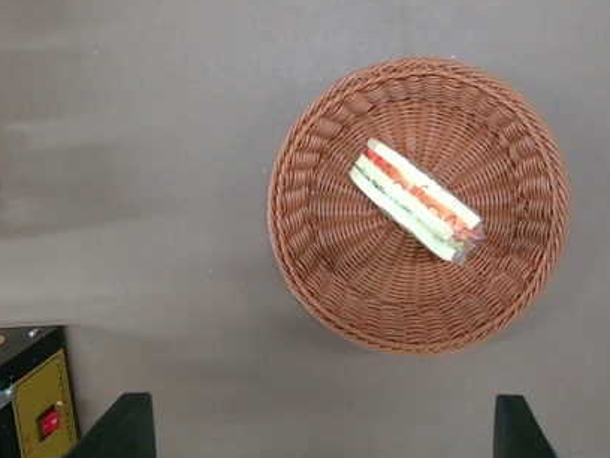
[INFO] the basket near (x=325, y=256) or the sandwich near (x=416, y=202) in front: sandwich
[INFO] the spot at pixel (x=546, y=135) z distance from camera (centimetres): 53
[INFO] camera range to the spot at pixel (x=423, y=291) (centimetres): 61
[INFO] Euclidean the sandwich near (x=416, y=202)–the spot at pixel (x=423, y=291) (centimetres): 14
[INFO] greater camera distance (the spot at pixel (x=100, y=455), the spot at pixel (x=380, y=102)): spot at pixel (x=380, y=102)
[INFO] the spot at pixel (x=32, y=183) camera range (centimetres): 65
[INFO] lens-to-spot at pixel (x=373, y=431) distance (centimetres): 66
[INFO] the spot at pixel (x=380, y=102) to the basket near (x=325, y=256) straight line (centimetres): 17
